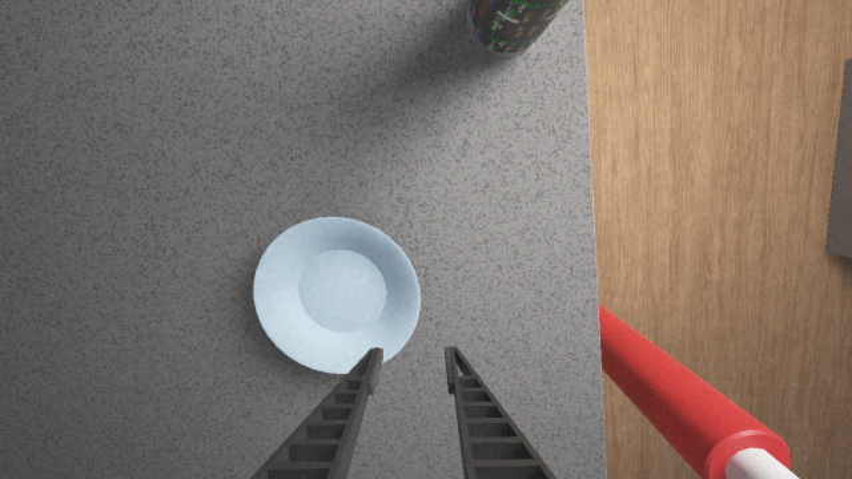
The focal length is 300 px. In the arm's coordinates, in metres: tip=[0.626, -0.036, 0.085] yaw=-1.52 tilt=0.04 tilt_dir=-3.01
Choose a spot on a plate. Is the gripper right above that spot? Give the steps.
Plate: pixel (336, 293)
Where the gripper would land: (420, 266)
Gap right in the image ≈ -0.083 m
Gap up in the image ≈ -0.026 m
Image right, in the arm's axes = (cos(yaw), sin(yaw)) = (cos(-1.52), sin(-1.52)) = (0.051, -0.999)
Image up, in the arm's axes = (-sin(yaw), cos(yaw)) = (0.999, 0.051)
Move = gap right * image right + gap up * image up = -0.083 * (0.051, -0.999) + (-0.026) * (0.999, 0.051) = (-0.030, 0.082) m
New position = tip + move = (0.626, -0.036) + (-0.030, 0.082) = (0.596, 0.046) m
Length of the move = sqrt((-0.030)^2 + 0.082^2) = 0.087 m
Lined up (within 0.02 m)? 0.087 >= 0.02, so no
